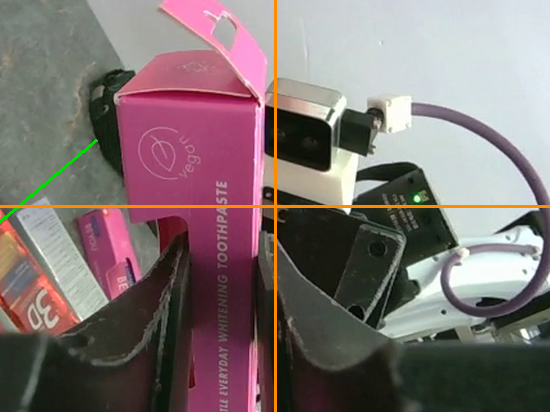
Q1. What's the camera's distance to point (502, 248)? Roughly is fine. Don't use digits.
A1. forty-seven centimetres

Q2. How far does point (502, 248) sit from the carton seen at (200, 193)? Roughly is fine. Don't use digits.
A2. forty-two centimetres

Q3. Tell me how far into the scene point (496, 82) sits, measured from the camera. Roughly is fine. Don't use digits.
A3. seventy-seven centimetres

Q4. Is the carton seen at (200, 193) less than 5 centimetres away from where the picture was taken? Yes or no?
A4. no

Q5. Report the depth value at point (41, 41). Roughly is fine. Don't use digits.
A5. fifty-seven centimetres

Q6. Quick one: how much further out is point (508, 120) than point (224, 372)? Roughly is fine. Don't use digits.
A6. sixty-six centimetres

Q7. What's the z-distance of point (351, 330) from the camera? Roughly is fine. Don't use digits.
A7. eight centimetres

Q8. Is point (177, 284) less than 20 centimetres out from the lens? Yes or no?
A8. yes

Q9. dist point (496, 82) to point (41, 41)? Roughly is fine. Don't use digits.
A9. sixty-five centimetres

